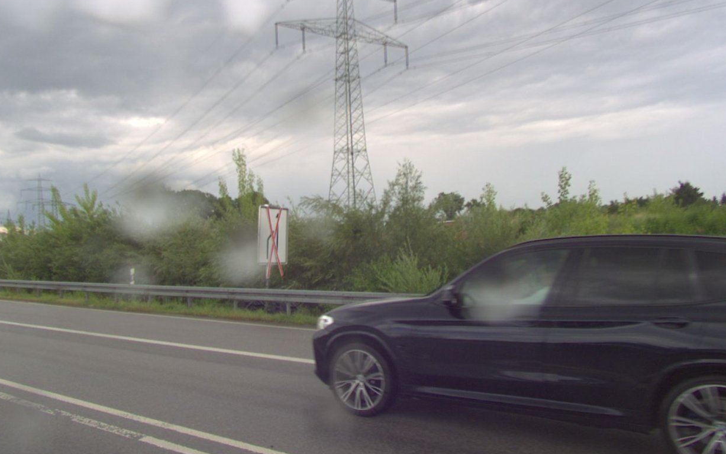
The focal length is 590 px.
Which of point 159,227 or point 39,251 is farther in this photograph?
point 39,251

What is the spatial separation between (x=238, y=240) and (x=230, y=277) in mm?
2117

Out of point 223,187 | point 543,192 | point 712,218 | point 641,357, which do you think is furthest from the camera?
point 712,218

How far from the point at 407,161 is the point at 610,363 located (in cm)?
1363

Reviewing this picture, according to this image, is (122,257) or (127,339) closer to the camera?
(127,339)

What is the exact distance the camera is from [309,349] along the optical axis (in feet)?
34.2

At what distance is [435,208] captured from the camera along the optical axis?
19.9 meters

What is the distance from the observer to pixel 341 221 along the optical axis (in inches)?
744

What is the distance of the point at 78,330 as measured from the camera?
12.9m

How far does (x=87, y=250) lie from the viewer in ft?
91.8

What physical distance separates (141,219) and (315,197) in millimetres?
13599

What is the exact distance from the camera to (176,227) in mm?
26753

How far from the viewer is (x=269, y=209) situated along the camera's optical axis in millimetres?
18832

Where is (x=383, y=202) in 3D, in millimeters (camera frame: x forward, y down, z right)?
(18646, -738, 575)

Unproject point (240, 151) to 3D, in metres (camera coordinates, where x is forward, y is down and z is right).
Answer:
(21.95, -2.74, -4.63)

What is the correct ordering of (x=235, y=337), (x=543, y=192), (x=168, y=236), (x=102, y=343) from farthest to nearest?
(x=168, y=236) > (x=543, y=192) > (x=235, y=337) > (x=102, y=343)

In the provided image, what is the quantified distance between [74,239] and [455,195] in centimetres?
2005

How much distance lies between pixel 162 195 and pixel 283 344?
71.0 ft

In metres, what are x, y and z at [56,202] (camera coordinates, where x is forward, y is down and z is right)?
(30.19, -1.35, -16.51)

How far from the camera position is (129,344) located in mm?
10638

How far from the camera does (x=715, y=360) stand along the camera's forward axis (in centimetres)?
424

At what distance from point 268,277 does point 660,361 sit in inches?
555

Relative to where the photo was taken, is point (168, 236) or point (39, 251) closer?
point (168, 236)
